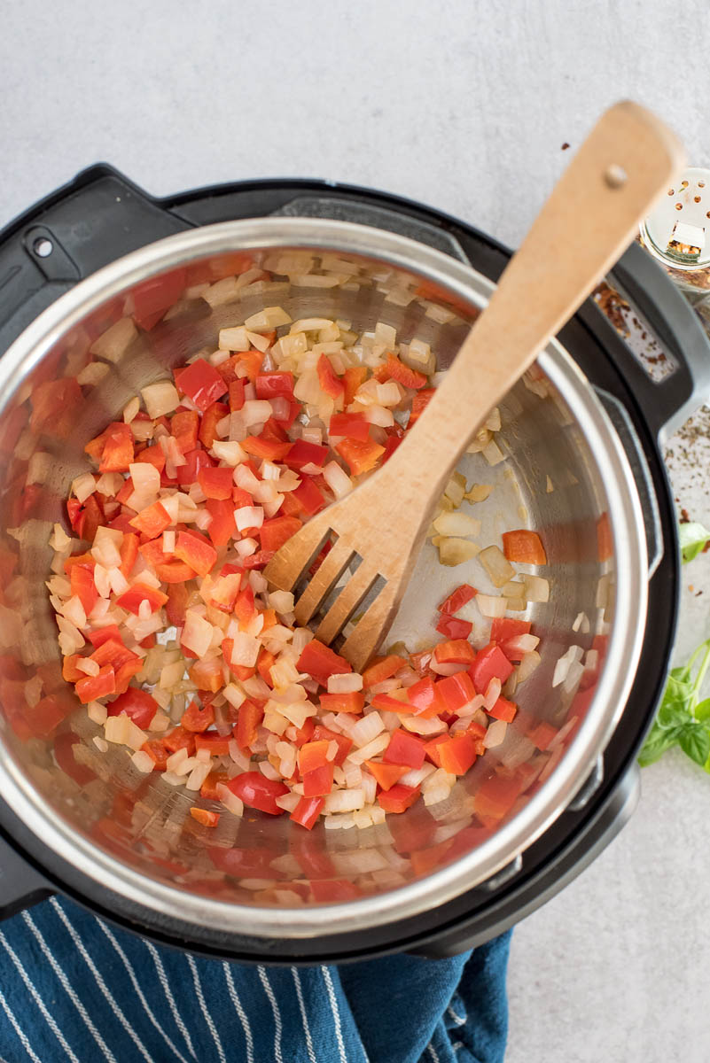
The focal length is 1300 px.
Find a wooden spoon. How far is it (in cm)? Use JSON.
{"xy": [481, 374], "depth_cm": 49.4}
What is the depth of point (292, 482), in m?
0.61
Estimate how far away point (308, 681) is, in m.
0.61
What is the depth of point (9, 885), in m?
0.54
